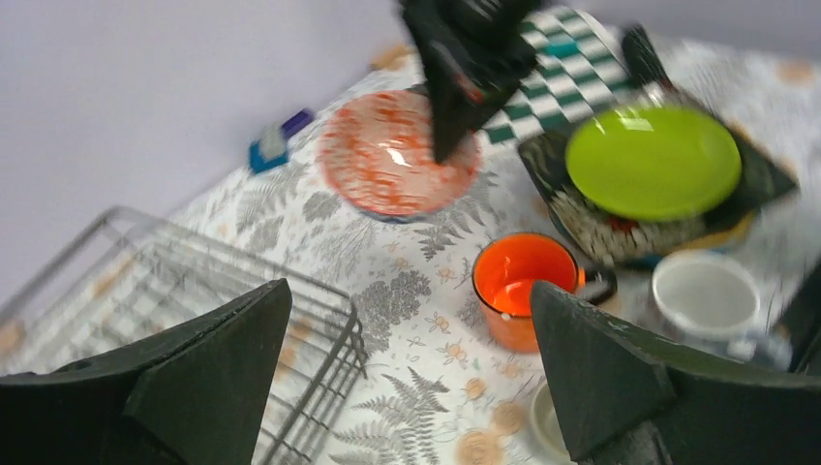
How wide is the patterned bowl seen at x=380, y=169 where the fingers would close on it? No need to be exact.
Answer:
around 4 inches
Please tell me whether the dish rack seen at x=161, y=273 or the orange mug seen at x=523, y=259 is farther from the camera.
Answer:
the dish rack
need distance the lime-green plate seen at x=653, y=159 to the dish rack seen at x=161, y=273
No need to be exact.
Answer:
around 26 inches
